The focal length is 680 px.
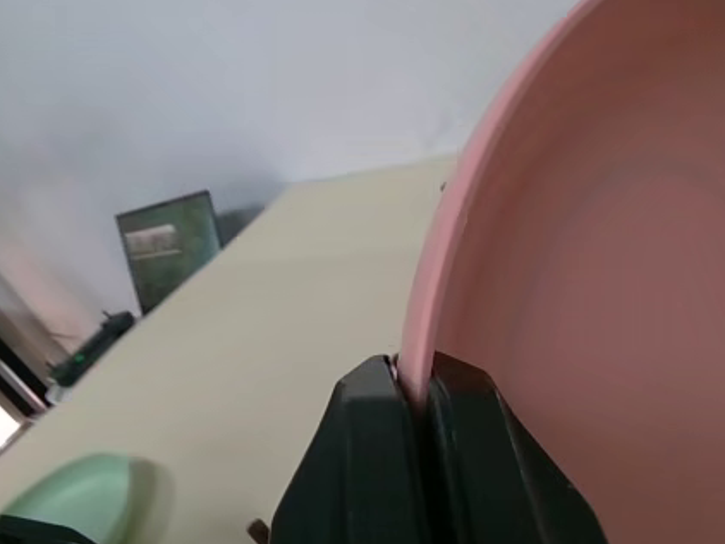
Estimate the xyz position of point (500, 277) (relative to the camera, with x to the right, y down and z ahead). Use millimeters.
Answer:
(24, 1, 120)

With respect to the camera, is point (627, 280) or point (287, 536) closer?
point (287, 536)

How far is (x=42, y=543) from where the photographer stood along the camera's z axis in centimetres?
28.4

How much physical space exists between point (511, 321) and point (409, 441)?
0.182ft

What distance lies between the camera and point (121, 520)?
1.460 feet

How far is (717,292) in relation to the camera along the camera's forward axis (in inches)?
6.09

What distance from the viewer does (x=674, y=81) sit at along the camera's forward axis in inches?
5.54

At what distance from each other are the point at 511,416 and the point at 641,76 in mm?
87

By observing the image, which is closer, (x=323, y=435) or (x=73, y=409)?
(x=323, y=435)

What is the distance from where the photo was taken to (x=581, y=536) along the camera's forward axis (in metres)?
0.07

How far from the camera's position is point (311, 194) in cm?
82.6

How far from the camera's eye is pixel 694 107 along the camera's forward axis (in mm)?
147

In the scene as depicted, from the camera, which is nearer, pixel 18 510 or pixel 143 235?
pixel 18 510

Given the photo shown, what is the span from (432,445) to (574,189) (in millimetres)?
72

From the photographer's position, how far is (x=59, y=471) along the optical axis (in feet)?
1.79

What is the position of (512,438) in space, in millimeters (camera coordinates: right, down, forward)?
(16, 18, 73)

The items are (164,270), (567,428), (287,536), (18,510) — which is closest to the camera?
(287,536)

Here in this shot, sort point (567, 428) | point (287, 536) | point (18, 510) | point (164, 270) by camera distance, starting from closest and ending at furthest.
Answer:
point (287, 536)
point (567, 428)
point (18, 510)
point (164, 270)

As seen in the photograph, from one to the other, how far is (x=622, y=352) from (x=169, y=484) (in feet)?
1.30

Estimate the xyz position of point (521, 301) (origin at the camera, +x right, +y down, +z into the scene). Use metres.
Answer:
(0.029, 0.005, 0.124)

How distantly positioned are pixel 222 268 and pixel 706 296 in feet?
2.20

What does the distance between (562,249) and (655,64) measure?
40mm

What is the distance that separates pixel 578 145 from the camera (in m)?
0.13
